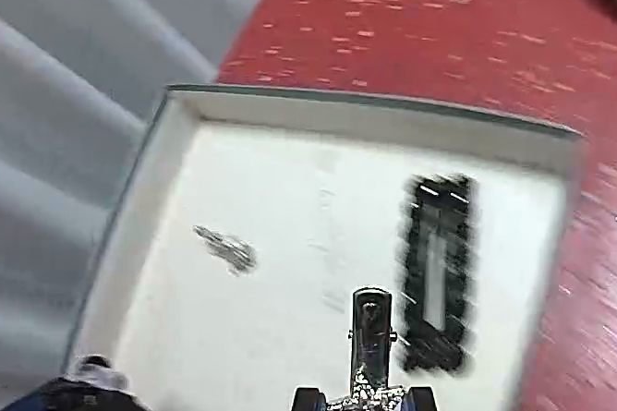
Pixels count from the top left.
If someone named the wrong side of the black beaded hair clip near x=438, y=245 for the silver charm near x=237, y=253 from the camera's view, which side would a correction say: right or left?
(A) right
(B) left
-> B
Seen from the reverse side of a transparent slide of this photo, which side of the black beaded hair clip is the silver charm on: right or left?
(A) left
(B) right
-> B
